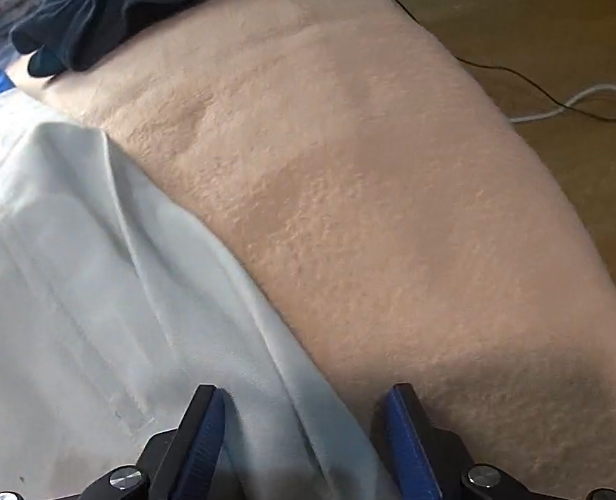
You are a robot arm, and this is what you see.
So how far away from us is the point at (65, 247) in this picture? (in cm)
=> 16.1 cm.
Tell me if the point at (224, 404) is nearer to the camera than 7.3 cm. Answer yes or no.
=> No.
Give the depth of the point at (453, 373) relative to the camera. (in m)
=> 0.123 m.
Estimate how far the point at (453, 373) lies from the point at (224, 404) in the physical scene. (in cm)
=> 7.0 cm.
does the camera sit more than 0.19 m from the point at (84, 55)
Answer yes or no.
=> Yes.
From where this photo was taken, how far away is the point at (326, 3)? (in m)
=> 0.276 m.
